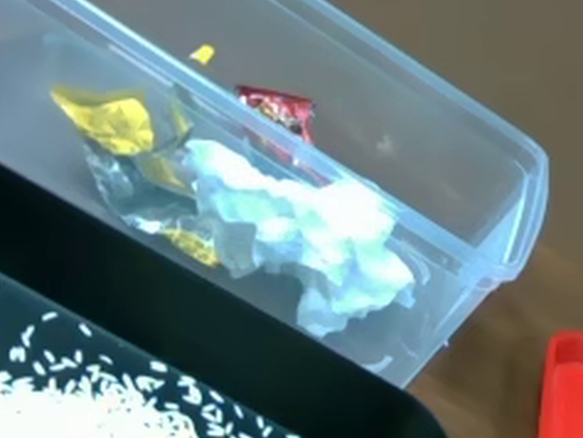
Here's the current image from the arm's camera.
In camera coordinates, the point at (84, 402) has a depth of 12 inches.
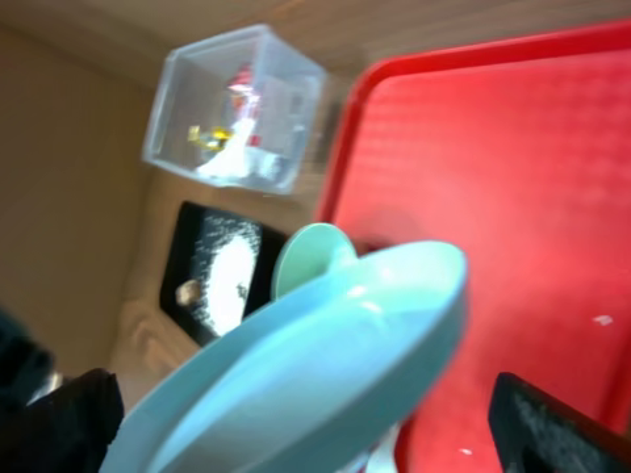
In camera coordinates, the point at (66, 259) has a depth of 34 inches.
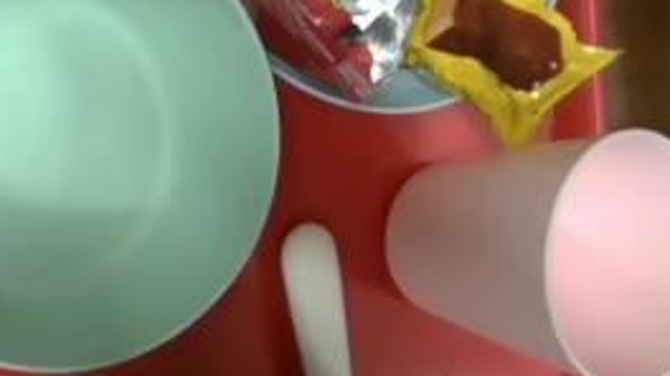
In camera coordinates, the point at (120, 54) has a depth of 10 inches.
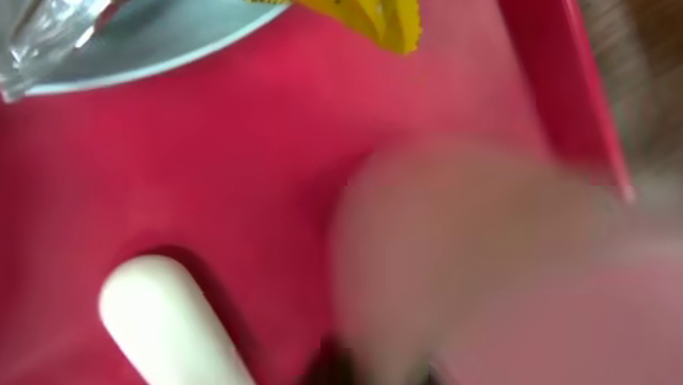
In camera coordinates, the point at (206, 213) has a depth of 6 inches.
